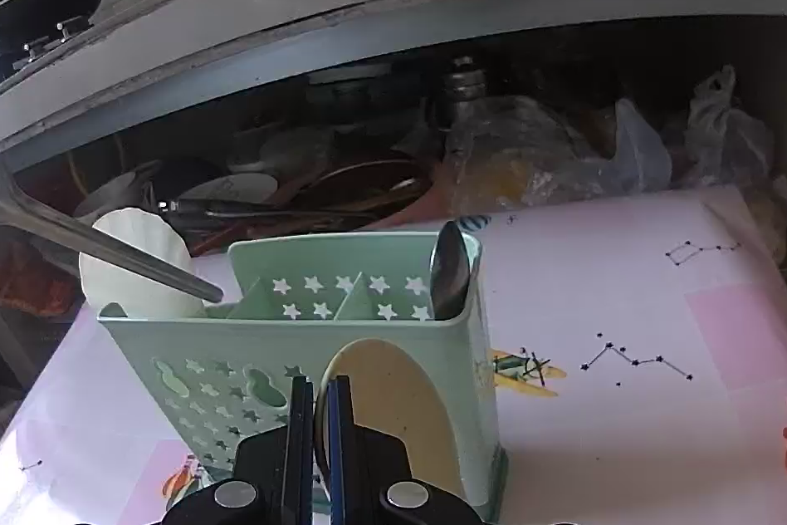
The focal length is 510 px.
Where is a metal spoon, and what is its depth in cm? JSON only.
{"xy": [449, 265], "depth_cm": 16.4}
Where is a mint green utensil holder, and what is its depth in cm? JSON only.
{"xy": [219, 370], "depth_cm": 22.5}
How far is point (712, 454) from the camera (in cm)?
20.8
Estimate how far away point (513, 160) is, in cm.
52.9
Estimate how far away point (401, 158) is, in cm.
75.4
